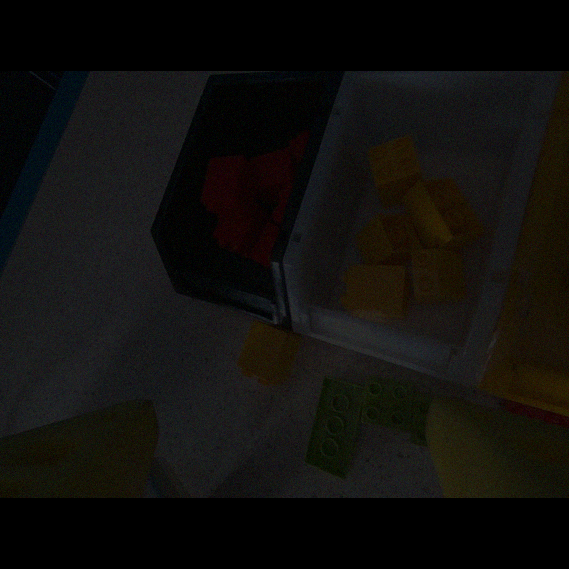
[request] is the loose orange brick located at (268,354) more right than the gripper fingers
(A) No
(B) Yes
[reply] (A)
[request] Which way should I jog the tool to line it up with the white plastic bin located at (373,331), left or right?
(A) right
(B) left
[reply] (A)
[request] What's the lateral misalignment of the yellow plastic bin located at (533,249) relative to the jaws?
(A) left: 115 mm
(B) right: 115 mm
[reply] (B)
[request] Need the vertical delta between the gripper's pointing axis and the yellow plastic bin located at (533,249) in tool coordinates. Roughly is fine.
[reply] Up: 17 mm
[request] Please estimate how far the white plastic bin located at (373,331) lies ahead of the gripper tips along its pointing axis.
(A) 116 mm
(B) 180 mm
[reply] (A)
